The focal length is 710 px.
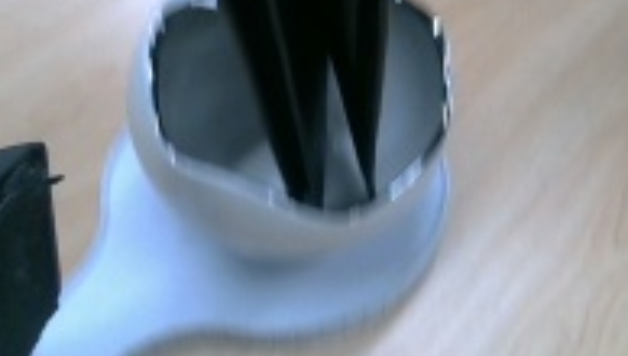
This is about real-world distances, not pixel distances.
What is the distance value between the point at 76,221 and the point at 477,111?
0.716 ft

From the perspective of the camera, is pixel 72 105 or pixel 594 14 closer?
pixel 72 105

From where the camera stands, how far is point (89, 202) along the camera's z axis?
35.0 cm

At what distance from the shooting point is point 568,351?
0.993ft

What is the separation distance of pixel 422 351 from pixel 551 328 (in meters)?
0.057

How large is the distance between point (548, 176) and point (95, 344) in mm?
230

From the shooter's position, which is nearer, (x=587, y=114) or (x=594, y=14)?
(x=587, y=114)

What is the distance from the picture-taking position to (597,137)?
1.230 ft

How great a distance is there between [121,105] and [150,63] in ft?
0.455

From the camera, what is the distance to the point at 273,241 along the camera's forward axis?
0.266 metres

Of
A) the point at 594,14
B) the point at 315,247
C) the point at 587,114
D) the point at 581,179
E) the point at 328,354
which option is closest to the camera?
the point at 315,247

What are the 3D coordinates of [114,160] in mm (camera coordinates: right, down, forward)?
(-100, -9, 350)

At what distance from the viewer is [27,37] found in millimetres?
427

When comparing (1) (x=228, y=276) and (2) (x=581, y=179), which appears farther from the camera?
(2) (x=581, y=179)

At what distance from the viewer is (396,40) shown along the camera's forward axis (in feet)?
1.047

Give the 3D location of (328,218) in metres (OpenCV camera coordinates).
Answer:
(0.005, 0.014, 0.256)

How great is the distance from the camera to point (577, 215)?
34.4 cm

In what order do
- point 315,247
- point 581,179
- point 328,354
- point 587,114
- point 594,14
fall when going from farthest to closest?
point 594,14 → point 587,114 → point 581,179 → point 328,354 → point 315,247

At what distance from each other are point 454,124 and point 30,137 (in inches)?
9.05

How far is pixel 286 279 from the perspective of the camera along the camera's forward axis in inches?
12.15

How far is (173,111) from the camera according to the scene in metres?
0.292

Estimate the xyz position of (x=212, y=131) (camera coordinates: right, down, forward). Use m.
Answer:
(-0.048, -0.022, 0.327)

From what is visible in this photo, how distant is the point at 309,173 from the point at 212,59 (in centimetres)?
8.9
